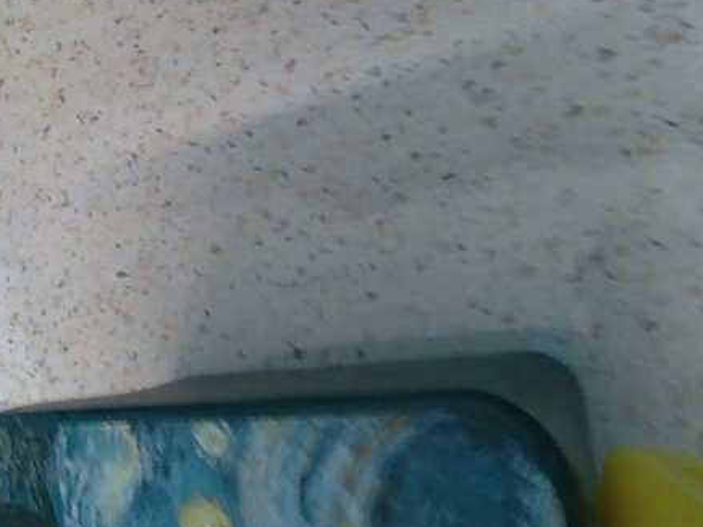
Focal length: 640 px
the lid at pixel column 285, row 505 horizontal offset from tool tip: right 0.1 centimeters
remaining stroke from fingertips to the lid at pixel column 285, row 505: 0.6 centimeters
